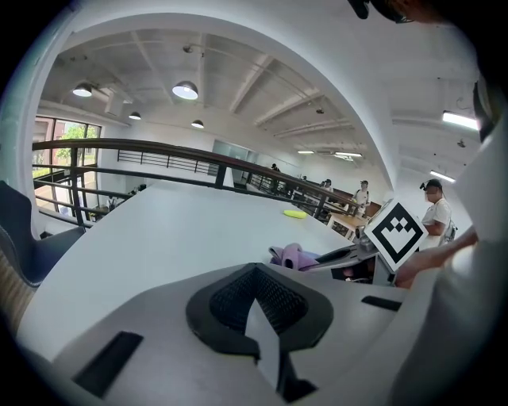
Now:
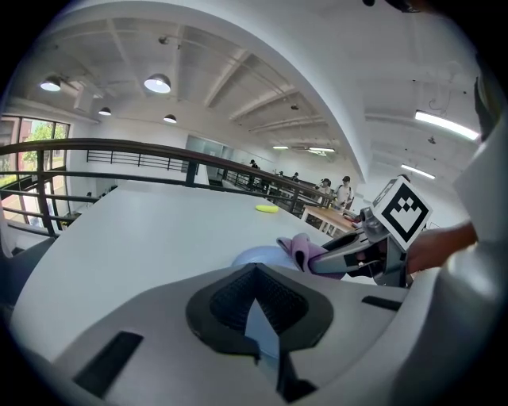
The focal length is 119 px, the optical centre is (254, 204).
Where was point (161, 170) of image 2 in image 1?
[188, 172]
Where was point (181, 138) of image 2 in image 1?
[208, 142]
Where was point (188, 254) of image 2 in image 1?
[222, 254]
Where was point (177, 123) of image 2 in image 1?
[204, 128]
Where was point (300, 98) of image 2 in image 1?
[325, 102]
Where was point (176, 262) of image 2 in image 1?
[211, 261]
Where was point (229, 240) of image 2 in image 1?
[261, 243]
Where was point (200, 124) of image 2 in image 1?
[226, 129]
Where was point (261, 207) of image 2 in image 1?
[289, 212]
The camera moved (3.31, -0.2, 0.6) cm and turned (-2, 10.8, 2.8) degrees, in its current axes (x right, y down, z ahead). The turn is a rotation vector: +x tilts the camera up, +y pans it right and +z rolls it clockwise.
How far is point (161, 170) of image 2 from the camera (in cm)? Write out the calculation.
Match in image 1: (188, 172)
Lens distortion: too large to triangulate
Estimated depth ~ 445.9 cm
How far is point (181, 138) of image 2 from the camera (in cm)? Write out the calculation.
Match in image 1: (208, 142)
Lens distortion: too large to triangulate
Estimated depth ~ 472.8 cm
